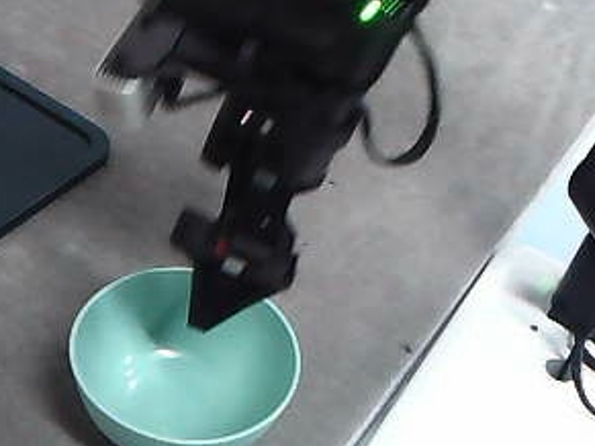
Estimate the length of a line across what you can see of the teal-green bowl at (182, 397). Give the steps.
Physical size: about 12.3 cm
Edges: (71, 328), (283, 410)
Size in pixels = sqrt((283 - 71)^2 + (410 - 328)^2) = 227 px
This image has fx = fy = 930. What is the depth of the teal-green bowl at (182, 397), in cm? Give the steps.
Depth = focal length * physical size / size in pixels = 930 * 12.3 / 227 = 50.4 cm
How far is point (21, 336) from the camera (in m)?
0.537
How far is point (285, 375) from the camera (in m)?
0.528
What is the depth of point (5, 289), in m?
0.557
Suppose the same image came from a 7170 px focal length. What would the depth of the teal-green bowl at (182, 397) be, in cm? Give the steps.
Depth = focal length * physical size / size in pixels = 7170 * 12.3 / 227 = 388.5 cm
